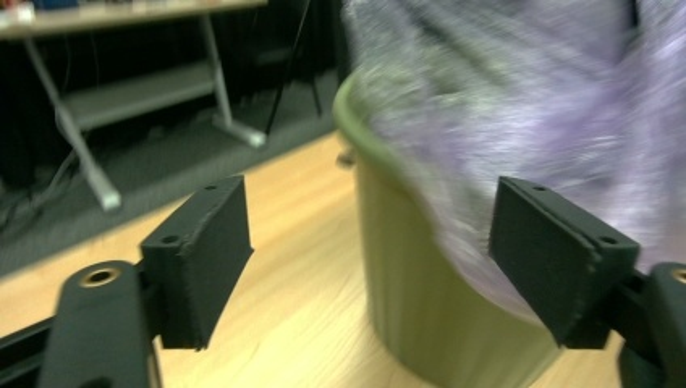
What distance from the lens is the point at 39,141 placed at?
1637 mm

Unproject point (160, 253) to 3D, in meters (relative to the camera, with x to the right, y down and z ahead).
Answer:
(-0.035, 0.011, 0.067)

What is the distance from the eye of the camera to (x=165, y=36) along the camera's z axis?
185.5cm

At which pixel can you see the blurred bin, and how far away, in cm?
[413,291], 21.1 cm

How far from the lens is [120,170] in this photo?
177.0 cm

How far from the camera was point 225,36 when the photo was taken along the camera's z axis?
2099 mm

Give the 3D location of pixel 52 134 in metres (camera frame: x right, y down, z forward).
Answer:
(-1.381, -0.282, 1.653)

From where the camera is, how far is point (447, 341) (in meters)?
0.220

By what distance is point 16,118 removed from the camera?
5.064 ft

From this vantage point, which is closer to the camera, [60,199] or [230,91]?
[60,199]

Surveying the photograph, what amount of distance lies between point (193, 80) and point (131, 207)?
0.816m

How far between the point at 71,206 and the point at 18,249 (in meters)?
0.270

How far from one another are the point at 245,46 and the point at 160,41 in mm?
438

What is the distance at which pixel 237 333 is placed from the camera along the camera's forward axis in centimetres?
30.6

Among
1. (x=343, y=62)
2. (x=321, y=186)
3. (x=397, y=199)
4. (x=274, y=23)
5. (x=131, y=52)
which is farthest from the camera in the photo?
(x=274, y=23)

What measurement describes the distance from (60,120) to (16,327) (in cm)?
158.4

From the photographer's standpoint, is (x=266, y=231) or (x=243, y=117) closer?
(x=266, y=231)

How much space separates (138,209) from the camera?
1.517m
